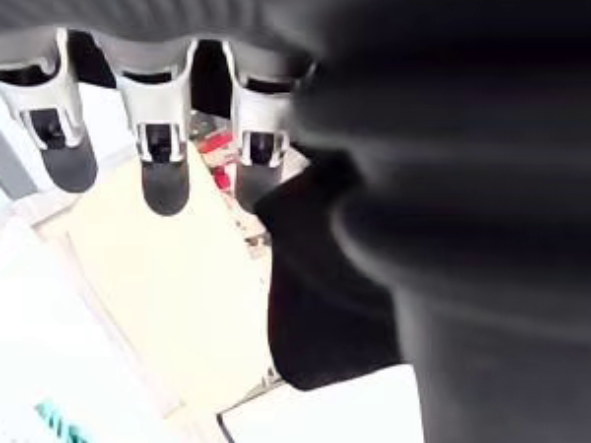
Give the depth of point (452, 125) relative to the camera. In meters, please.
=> 0.054 meters
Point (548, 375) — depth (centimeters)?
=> 5.1 centimeters
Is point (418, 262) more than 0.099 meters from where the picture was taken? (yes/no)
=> no
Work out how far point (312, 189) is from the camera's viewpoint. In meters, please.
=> 0.106 meters
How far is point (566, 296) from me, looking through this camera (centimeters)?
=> 4.8 centimeters
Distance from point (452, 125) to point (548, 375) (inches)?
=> 0.9 inches
